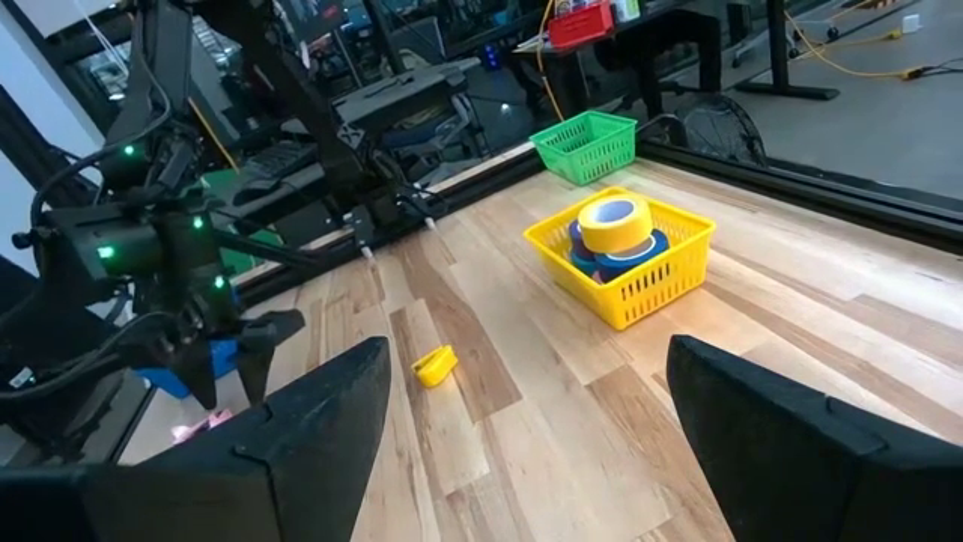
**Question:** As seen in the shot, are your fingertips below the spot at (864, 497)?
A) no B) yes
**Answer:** A) no

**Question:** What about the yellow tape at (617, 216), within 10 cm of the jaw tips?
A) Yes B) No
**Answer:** B) No

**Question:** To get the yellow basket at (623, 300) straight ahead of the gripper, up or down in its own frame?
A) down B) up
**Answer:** A) down

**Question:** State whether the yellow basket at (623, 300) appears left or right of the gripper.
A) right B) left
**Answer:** A) right

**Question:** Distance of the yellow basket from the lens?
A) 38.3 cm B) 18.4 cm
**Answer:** A) 38.3 cm

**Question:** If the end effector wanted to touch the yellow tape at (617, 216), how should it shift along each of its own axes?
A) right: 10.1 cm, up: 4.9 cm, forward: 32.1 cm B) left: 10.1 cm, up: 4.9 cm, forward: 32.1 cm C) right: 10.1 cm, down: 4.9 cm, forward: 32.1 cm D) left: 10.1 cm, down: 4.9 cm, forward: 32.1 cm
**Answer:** C) right: 10.1 cm, down: 4.9 cm, forward: 32.1 cm

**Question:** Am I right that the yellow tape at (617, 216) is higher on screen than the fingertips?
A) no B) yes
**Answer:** B) yes

